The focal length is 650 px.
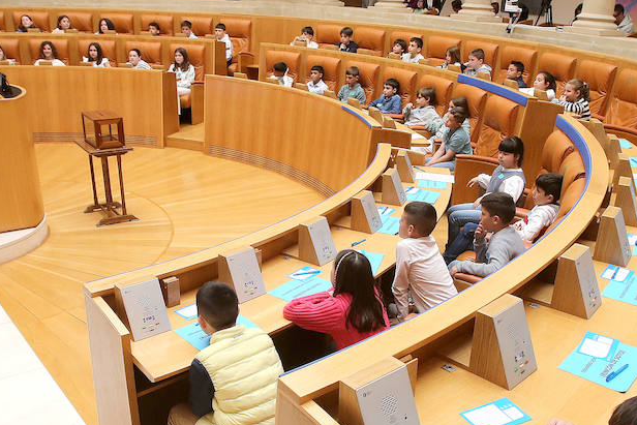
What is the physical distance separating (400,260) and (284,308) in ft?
2.02

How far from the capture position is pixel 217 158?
7.93 metres

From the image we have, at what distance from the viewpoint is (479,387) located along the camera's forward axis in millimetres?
1966

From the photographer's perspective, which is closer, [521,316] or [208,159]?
[521,316]

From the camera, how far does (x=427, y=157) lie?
5843mm

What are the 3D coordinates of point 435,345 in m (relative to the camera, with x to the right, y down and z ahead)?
(0.40, 0.46, 2.13)

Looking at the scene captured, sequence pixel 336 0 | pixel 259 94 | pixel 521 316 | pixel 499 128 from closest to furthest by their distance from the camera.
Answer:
pixel 521 316 → pixel 499 128 → pixel 259 94 → pixel 336 0

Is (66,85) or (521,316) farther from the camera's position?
(66,85)

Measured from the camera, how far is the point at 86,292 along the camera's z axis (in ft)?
8.29

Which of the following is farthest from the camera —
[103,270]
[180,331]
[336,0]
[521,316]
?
[336,0]

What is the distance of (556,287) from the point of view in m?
2.50

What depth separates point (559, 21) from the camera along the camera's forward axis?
41.8ft

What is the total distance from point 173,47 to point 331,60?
2.52 meters

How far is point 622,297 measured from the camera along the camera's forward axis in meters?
2.59

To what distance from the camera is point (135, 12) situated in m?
12.0

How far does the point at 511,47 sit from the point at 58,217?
5563 mm

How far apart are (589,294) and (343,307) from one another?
98 centimetres

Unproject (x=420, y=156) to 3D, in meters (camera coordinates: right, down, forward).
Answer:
(0.87, -0.45, 5.41)

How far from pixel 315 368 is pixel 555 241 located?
1.51 metres

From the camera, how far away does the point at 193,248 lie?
535 centimetres

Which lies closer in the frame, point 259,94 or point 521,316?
point 521,316

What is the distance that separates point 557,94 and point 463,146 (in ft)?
7.39

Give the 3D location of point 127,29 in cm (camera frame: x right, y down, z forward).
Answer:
(-324, -311, 1189)
